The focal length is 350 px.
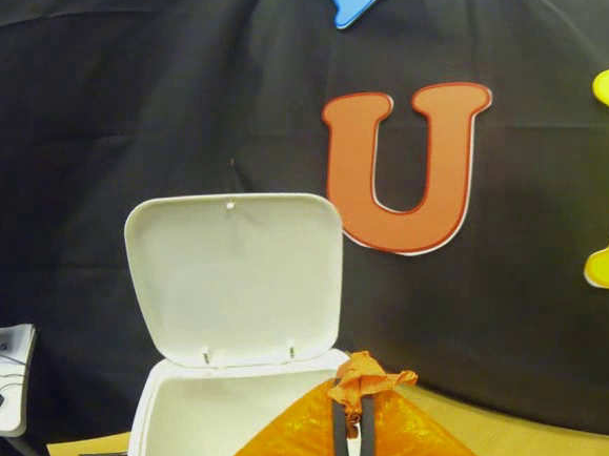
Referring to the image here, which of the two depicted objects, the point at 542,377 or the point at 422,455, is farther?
the point at 542,377

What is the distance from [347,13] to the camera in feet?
1.72

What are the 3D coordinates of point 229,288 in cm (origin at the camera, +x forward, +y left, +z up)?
(30.1, 7.0, -6.2)

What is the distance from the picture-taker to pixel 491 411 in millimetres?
453

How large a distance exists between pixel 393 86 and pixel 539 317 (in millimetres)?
443

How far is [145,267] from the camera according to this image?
0.28 meters

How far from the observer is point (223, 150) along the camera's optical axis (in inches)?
28.17

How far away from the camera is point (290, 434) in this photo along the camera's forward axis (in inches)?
3.60

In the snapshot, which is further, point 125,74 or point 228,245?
point 125,74

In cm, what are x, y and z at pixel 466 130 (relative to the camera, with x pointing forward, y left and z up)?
(39.8, -21.4, 15.2)

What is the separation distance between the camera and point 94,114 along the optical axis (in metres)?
0.77

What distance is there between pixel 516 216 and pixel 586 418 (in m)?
0.39

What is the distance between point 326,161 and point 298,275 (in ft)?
1.16

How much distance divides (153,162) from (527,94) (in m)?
0.74

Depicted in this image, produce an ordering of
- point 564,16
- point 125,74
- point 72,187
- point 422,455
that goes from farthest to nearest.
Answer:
point 72,187, point 125,74, point 564,16, point 422,455

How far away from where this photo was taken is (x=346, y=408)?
10.6 cm

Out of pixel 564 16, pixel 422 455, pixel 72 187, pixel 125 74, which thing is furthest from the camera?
pixel 72 187

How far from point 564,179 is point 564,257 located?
0.362ft

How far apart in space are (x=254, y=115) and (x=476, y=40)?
20.38 inches

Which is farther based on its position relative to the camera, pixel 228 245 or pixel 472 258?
pixel 472 258

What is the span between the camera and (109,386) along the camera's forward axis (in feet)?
2.75

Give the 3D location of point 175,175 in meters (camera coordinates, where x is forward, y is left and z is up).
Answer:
(0.683, 0.283, 0.126)

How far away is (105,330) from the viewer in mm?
864
